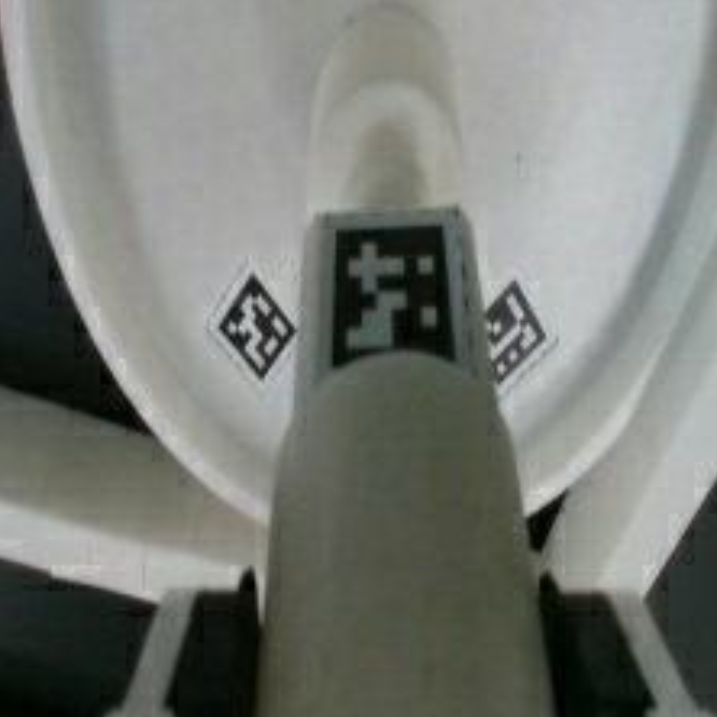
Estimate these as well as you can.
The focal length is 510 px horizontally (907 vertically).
the surface at column 263, row 511 camera range - 18.6 cm
lens-to-surface at column 1, row 482 distance - 18.1 cm
front-most of the surface at column 253, row 237, the surface at column 605, row 566 - the surface at column 253, row 237
